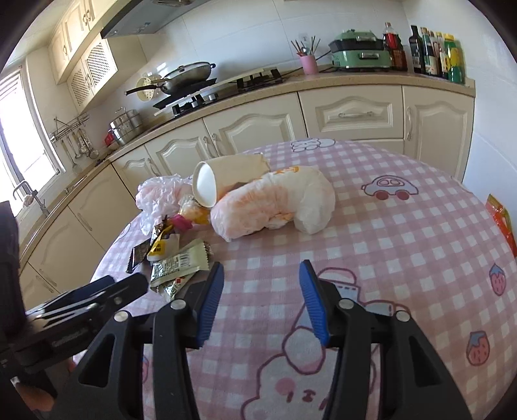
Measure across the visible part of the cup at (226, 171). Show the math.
Real span ≈ 9.2 cm
Endpoints: (192, 192), (255, 154)
Apparent span = √((255 - 192)² + (192 - 154)²) = 74 px
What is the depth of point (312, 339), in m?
0.114
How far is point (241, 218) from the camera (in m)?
0.182
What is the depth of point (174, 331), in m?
0.060
